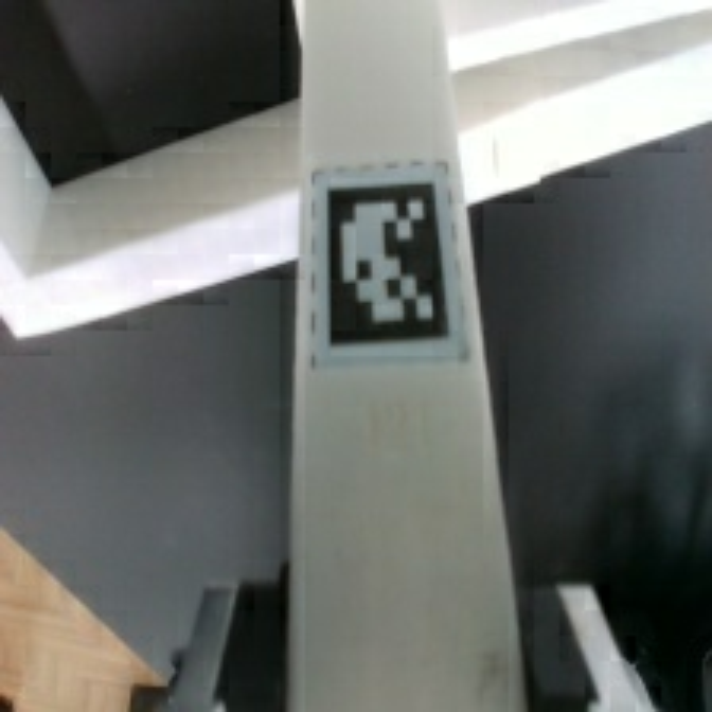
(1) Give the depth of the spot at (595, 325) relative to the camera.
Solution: 27.7 centimeters, roughly.
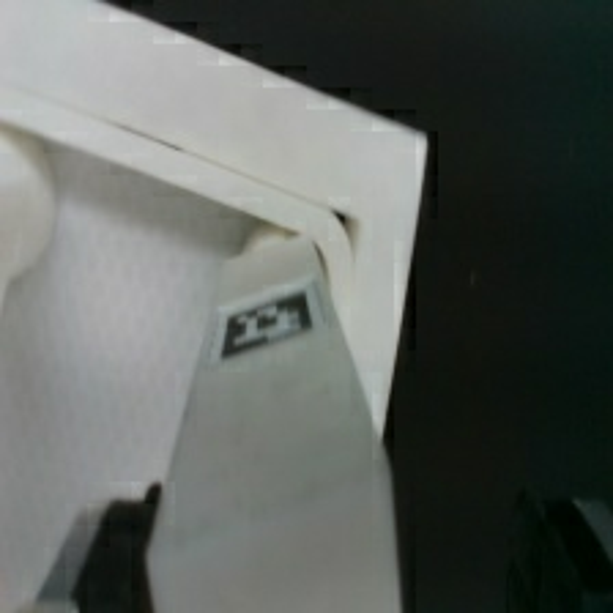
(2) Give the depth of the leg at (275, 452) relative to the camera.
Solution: 6.3 centimeters, roughly.
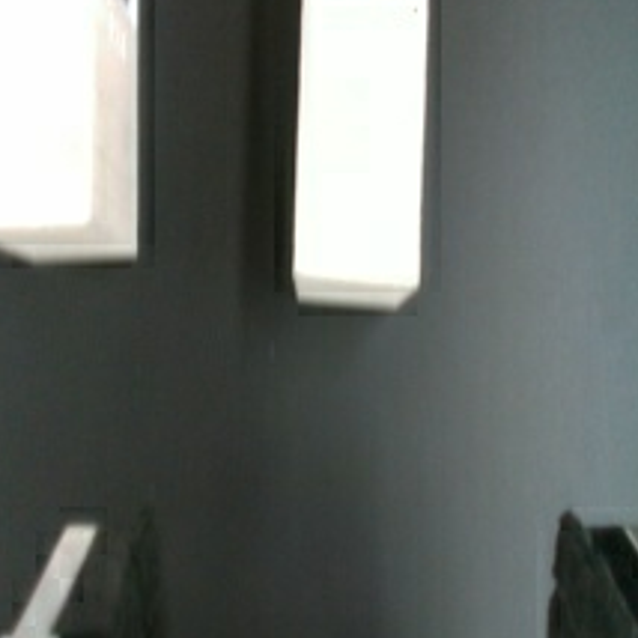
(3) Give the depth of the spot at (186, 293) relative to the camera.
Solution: 14.3 centimeters, roughly.
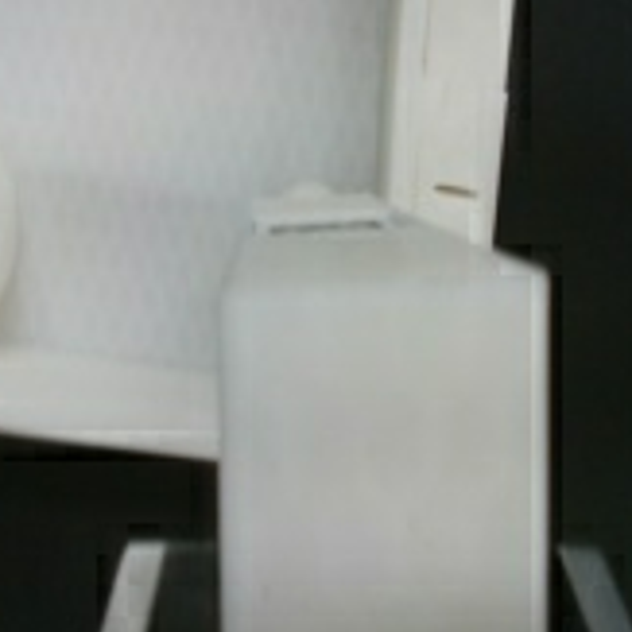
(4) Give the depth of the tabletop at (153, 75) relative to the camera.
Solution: 17.7 centimeters, roughly.
